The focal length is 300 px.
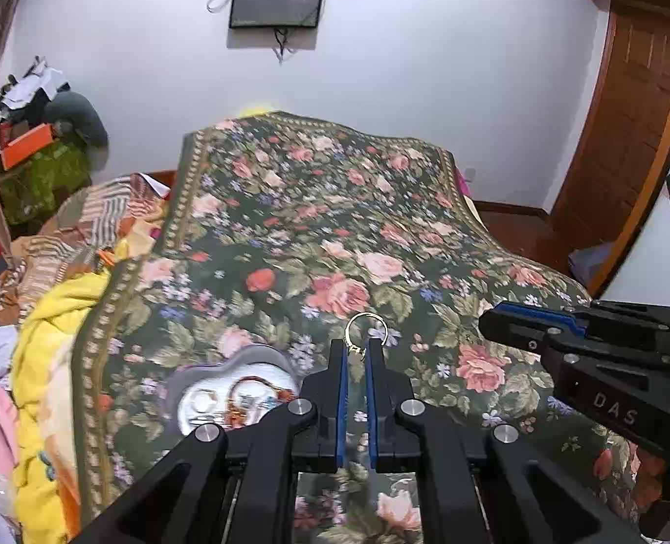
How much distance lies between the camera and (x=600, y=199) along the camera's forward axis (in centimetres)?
129.8

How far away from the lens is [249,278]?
0.288 m

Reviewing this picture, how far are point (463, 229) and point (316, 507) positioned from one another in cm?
64.0

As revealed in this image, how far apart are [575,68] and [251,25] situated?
78.74 inches

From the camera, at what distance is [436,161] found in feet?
2.571

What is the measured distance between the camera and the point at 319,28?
103.1 centimetres

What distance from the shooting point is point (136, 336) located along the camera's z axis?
22.9cm

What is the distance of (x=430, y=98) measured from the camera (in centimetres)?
133.3

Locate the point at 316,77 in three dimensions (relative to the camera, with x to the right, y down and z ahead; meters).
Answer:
(-0.105, -0.909, 1.201)

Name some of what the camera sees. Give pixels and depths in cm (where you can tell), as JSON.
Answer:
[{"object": "thin gold hoop earring", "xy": [367, 332]}, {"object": "bed", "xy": [308, 212]}, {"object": "purple-rimmed jewelry tray", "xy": [240, 398], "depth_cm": 19.2}]

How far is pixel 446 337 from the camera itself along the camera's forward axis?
27.2 centimetres

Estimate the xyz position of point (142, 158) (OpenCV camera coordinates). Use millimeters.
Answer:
(-1027, -592, 1263)

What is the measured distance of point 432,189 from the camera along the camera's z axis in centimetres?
74.2

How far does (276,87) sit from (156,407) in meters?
1.409

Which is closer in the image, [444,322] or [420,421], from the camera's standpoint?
[420,421]

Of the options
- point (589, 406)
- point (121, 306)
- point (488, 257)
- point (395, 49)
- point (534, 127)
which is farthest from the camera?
point (534, 127)

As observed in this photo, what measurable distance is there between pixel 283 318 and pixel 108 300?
0.687ft

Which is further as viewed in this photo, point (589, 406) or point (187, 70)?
point (187, 70)
